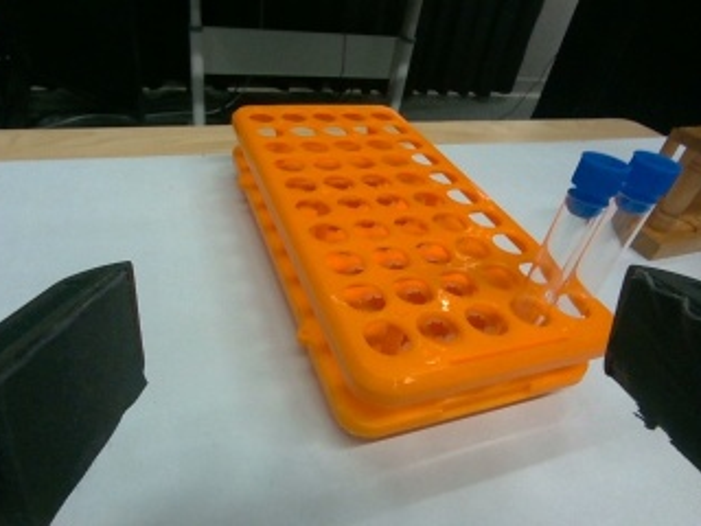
If the blue cap @ (601, 172) must end up exactly halfway across the photo, which way does it travel, right or left? Return JSON. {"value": "left"}
Gust hitting the blue cap @ (601, 172) on its outward-facing side: would it move left or right in the photo? Return JSON. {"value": "left"}
